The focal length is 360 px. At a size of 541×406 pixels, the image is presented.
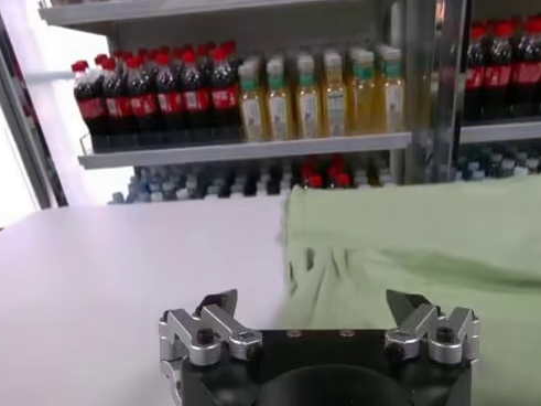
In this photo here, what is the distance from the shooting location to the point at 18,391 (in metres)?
0.225

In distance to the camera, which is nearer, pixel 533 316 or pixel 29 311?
pixel 533 316

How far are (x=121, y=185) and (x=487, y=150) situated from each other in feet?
4.998

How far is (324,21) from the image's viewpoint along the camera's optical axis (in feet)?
3.732

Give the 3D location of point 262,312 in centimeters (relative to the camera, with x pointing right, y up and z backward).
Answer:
(-0.5, -7.9, -26.3)

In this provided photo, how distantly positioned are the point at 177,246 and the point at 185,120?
66.8 centimetres

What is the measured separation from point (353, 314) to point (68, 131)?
180.1cm

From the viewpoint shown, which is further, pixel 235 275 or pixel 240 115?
pixel 240 115

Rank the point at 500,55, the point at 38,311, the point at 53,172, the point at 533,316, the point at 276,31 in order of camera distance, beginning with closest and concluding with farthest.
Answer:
the point at 533,316 < the point at 38,311 < the point at 500,55 < the point at 53,172 < the point at 276,31

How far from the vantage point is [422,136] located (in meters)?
0.852

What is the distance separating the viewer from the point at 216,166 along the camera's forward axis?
122.0 centimetres

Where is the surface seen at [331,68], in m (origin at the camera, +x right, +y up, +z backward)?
(0.149, 0.328, -0.888)

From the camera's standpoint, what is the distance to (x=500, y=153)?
41.88 inches

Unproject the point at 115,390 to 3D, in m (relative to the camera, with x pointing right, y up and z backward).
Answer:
(-0.092, -0.110, -0.217)

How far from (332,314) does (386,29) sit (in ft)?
3.763

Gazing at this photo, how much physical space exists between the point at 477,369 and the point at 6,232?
1.597 ft

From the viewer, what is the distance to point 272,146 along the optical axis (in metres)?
0.936

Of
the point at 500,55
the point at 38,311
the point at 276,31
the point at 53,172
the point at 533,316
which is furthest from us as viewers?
the point at 276,31

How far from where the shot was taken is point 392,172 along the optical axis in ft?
3.768

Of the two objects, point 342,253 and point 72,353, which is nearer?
point 72,353

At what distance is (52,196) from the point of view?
5.974 ft

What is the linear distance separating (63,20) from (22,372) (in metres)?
0.926

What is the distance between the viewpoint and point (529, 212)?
0.346 m
